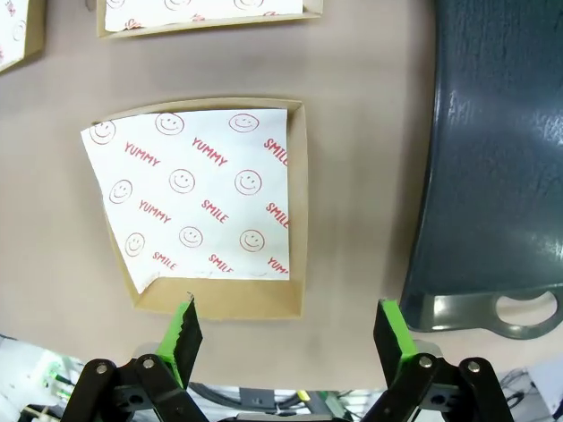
Which is the more faraway one, the empty lined box located at (x=209, y=203) or the spot at (x=227, y=401)? -> the spot at (x=227, y=401)
Which one is deeper in the image, the spot at (x=352, y=107) or the spot at (x=279, y=290)? -> the spot at (x=279, y=290)
For this image, determine the depth of the spot at (x=410, y=112). -> 191mm
Calculate the distance from the spot at (x=462, y=94) to the empty lined box located at (x=209, y=203). -> 185mm
Depth of the spot at (x=54, y=314) minus depth of the spot at (x=441, y=19)? -> 127mm
